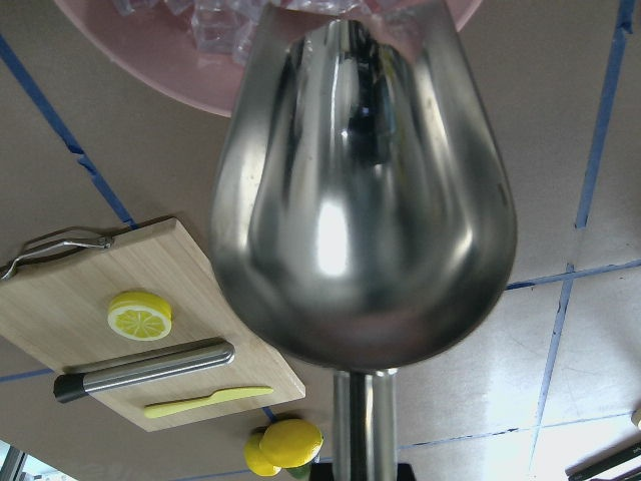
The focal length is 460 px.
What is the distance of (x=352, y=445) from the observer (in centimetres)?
11.1

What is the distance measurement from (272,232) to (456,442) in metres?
0.809

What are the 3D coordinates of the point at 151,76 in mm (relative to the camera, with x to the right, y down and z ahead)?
(-80, -76, 217)

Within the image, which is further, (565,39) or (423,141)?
(565,39)

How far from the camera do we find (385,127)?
0.107 m

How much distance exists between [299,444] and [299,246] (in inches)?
24.76

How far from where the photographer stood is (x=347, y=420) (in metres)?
0.112

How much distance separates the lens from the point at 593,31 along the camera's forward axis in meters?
0.308

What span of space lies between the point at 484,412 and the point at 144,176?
0.614 m

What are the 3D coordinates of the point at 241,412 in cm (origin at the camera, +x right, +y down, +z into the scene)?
(-11.5, 24.9, 66.6)

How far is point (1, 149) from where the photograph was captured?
345 millimetres

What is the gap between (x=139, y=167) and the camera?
36.4cm

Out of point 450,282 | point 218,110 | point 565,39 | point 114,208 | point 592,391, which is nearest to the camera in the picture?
point 450,282

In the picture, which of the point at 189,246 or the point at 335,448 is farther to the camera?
the point at 189,246

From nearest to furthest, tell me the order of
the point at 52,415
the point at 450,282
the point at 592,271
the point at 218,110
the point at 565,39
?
the point at 450,282, the point at 218,110, the point at 565,39, the point at 592,271, the point at 52,415

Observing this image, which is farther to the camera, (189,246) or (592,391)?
(592,391)

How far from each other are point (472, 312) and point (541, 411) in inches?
28.79

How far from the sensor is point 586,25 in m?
0.305

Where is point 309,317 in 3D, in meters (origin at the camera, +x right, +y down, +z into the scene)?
(-0.003, 0.018, 0.106)

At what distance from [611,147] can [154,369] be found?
19.21 inches

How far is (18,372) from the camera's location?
0.559 meters

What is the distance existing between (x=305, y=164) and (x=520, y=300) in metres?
0.475

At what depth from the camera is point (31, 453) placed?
72.6 cm
